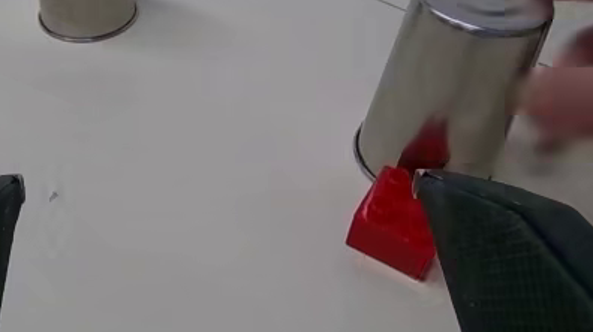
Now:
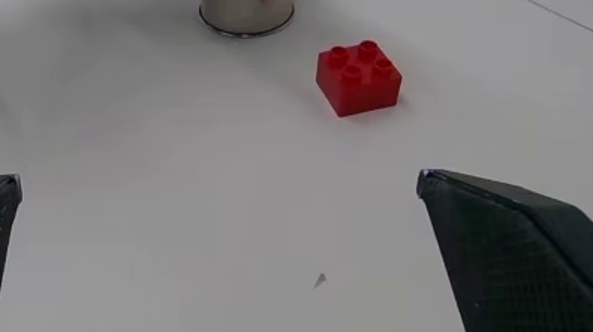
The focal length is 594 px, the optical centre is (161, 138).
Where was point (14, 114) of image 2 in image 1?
out of view
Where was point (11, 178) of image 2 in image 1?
on the gripper
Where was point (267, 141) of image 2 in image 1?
[31, 101]
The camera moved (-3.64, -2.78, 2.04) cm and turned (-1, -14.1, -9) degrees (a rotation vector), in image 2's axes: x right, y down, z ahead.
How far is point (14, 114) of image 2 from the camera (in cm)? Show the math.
Match in image 1: out of view, so can't triangulate
Depth by eye ≈ 30.2 cm
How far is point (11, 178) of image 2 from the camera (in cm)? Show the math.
Match in image 1: it moves with the camera, so can't triangulate
Depth by eye ≈ 10.1 cm
